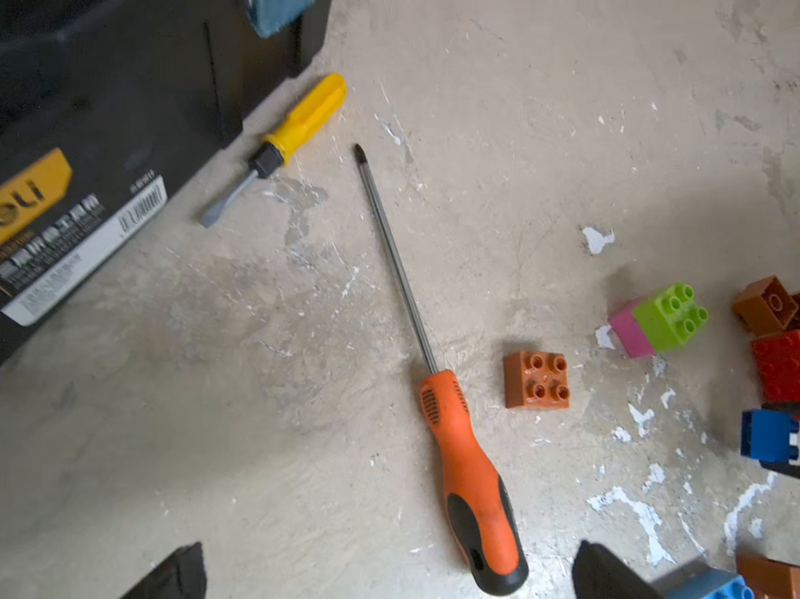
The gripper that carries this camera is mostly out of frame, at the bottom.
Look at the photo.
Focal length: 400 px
Q: What's the approach-axis offset to the red brick located at (786, 366) from the fingertips?
(A) 515 mm
(B) 320 mm
(C) 199 mm
(D) 830 mm
A: C
Q: How far in the gripper's pointing direction does the orange screwdriver located at (470, 476) lie beyond the fingertips?
(A) 42 mm
(B) 89 mm
(C) 29 mm
(D) 61 mm
A: B
Q: how far are the fingertips from the orange-brown brick located at (535, 379)?
(A) 1598 mm
(B) 167 mm
(C) 753 mm
(D) 355 mm
A: B
Q: Is the orange screwdriver located at (470, 476) on the left or right of the gripper as seen in the photo?
(A) left
(B) right
A: B
Q: Tell me whether the red brick located at (786, 366) sits left of the fingers.
(A) Yes
(B) No
A: B
